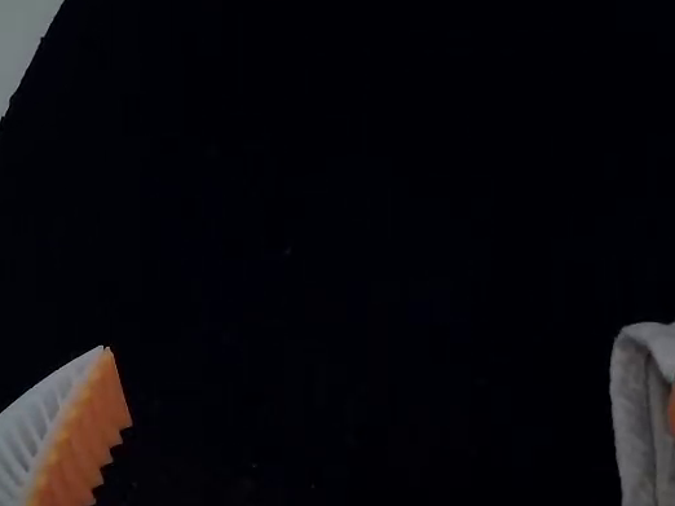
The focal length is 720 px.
Q: Identify the one closer to the camera: the spot at pixel column 133, row 483 or the spot at pixel column 0, row 131.
A: The spot at pixel column 133, row 483.
Q: Quick one: depth of the spot at pixel column 612, row 374? [inches]
A: 8.0 in.
Q: What's the depth of the spot at pixel column 658, row 320 in this frame? [inches]
A: 8.9 in.
Q: How far away from the viewer does the spot at pixel column 653, row 370 sit? [inches]
A: 7.4 in.
Q: Distance of the spot at pixel column 612, row 374 relative to the spot at pixel column 658, row 320? [inches]
A: 1.5 in.
Q: Give me the range from the camera to the spot at pixel column 620, row 399. [inches]
A: 7.8 in.
